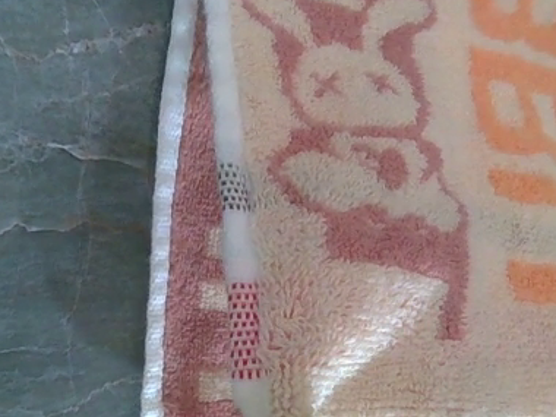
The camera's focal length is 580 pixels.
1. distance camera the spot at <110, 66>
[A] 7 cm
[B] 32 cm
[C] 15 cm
C
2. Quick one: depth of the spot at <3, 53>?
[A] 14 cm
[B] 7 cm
A
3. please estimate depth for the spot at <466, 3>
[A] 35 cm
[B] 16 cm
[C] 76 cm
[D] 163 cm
B
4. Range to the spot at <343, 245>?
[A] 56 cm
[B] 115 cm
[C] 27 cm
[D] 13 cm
D
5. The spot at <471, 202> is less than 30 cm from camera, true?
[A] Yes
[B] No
A
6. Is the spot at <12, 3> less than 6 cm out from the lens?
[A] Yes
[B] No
B
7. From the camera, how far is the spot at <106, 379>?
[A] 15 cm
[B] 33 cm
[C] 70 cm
A
